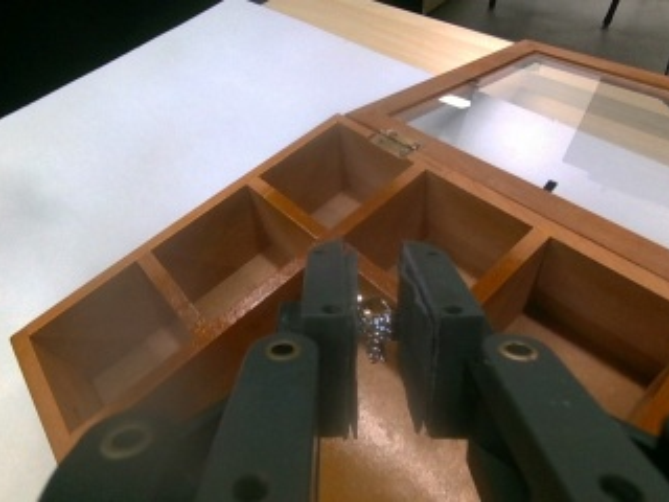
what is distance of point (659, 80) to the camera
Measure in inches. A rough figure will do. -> 11 inches
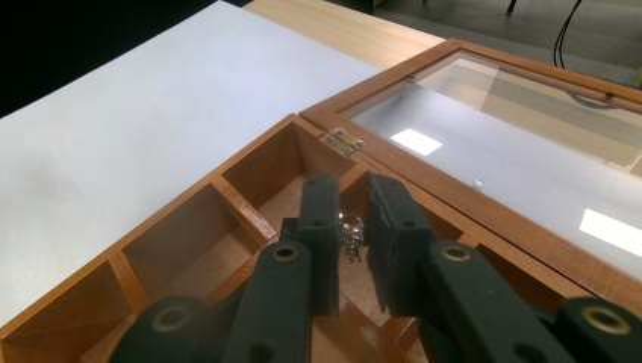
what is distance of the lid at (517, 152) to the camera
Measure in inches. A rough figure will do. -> 9 inches
